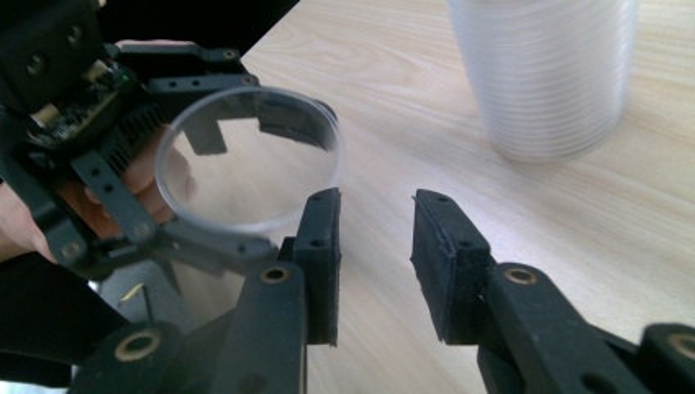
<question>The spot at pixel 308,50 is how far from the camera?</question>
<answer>39.3 cm</answer>
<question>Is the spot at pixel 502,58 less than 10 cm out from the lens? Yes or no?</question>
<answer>no</answer>
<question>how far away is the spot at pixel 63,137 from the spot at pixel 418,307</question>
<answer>17.1 cm</answer>
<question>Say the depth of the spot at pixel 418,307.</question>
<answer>18.1 cm</answer>
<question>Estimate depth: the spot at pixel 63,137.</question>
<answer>13.5 cm</answer>
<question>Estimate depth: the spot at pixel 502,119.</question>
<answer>18.1 cm</answer>
